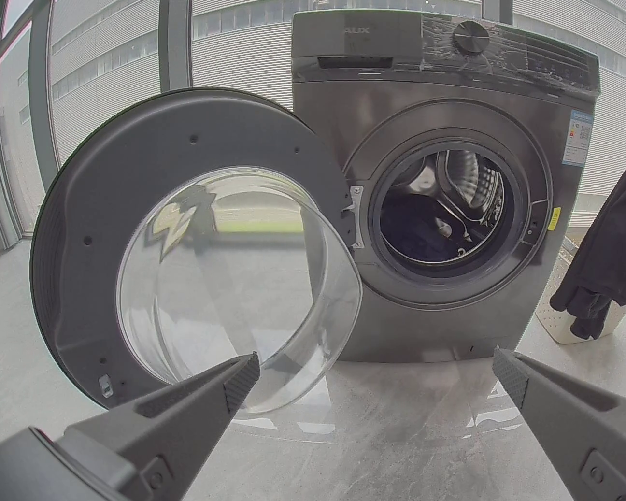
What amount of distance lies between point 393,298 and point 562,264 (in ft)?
1.904

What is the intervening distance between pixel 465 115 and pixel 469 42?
122 millimetres

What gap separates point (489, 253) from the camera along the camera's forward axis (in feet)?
1.556

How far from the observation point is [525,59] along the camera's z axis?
24.2cm

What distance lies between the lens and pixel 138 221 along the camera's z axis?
0.210 metres

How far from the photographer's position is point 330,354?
1.126ft

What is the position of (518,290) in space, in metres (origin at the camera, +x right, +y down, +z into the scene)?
(0.486, 0.109, 0.474)

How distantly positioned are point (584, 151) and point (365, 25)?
48.2cm

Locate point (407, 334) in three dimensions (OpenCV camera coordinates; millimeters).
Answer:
(239, 224, 611)

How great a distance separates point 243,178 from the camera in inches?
10.71

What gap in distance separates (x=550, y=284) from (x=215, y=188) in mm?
973

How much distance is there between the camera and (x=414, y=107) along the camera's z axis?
0.347m

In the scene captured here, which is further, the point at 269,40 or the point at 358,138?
the point at 269,40

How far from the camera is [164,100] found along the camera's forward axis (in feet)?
0.650

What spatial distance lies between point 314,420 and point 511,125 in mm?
780

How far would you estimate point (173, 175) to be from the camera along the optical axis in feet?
0.717

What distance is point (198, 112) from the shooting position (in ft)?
0.691

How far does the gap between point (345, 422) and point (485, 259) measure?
0.523 metres

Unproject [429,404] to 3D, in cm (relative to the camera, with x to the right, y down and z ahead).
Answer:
(28.2, 41.0, 55.2)

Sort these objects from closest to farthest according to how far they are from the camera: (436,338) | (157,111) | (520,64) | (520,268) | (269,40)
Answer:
1. (157,111)
2. (520,64)
3. (520,268)
4. (436,338)
5. (269,40)

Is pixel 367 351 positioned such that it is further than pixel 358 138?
Yes

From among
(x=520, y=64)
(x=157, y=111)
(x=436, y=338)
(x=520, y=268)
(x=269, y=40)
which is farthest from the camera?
(x=269, y=40)

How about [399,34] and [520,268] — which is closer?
[399,34]
